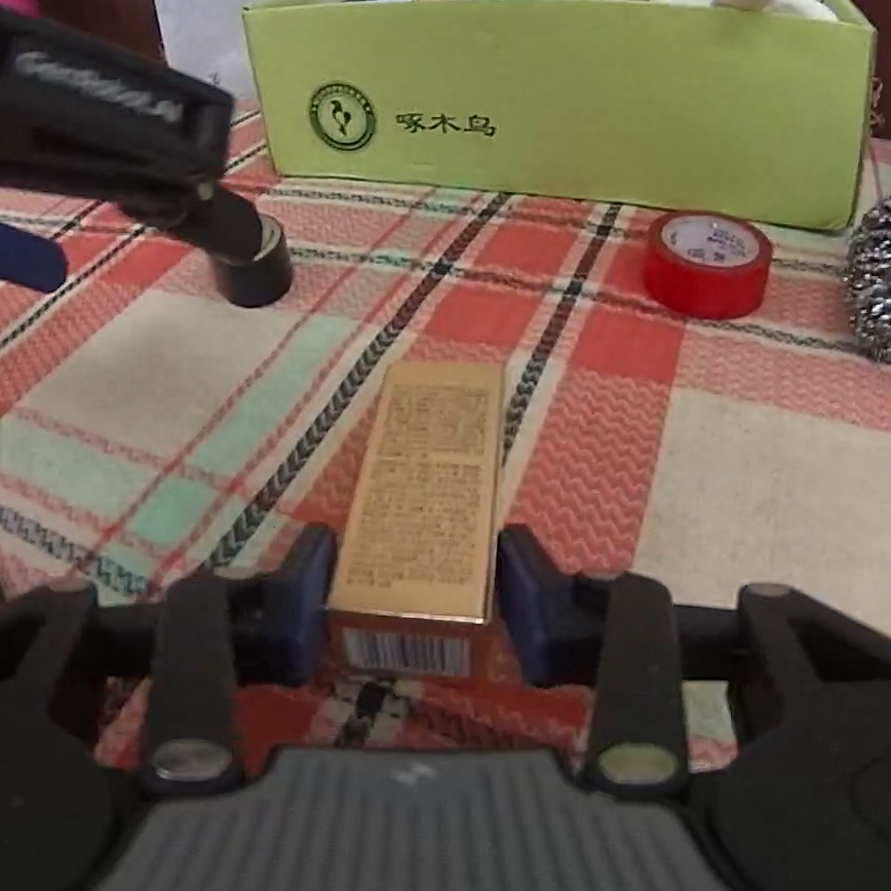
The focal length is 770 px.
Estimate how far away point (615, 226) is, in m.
0.30
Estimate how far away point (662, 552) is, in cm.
16.9
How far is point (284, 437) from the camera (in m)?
0.21
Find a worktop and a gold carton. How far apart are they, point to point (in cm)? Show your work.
Worktop: pixel (769, 469), depth ≈ 18.6 cm
Gold carton: pixel (427, 480), depth ≈ 14.0 cm
Gap in the image plane ≈ 9.3 cm
Depth gap = 18.6 - 14.0 = 4.6 cm
Total distance = √(gap in the image plane² + depth gap²) = √(9.3² + 4.6²) = 10.4 cm
